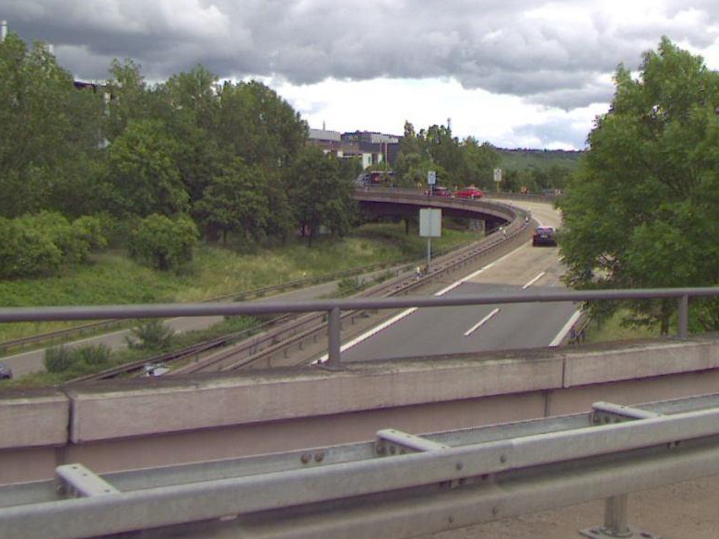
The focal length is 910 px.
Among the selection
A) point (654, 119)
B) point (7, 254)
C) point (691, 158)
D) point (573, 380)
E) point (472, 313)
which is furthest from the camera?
point (7, 254)

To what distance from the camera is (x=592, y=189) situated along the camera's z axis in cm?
2146

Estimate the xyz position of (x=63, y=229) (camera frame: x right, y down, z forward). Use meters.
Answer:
(-24.12, -3.12, 72.16)

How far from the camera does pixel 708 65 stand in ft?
67.5

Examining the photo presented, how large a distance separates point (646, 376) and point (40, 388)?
3537 centimetres

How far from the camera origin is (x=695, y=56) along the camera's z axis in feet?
68.1

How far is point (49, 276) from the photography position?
67421mm

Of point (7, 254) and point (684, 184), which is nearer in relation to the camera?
point (684, 184)

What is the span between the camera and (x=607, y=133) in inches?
779

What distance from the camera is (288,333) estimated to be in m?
33.3

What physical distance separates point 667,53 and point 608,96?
1697 mm

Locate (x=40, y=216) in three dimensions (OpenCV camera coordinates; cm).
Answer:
(-2735, -431, 7575)

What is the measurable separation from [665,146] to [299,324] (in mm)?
17457

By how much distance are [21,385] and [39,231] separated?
35384 millimetres

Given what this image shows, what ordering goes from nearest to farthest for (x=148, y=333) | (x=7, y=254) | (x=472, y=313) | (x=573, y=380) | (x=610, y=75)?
(x=573, y=380), (x=610, y=75), (x=472, y=313), (x=148, y=333), (x=7, y=254)

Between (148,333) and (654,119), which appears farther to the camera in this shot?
(148,333)

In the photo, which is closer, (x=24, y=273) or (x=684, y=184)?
(x=684, y=184)

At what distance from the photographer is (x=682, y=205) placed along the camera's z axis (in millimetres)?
18371

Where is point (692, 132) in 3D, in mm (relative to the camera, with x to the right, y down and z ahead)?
(6659, -2681, 18666)

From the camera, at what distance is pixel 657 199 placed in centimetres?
1955

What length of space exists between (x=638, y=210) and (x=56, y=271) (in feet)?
180

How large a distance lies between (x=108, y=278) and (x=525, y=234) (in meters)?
32.6

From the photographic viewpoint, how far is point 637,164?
20.5m
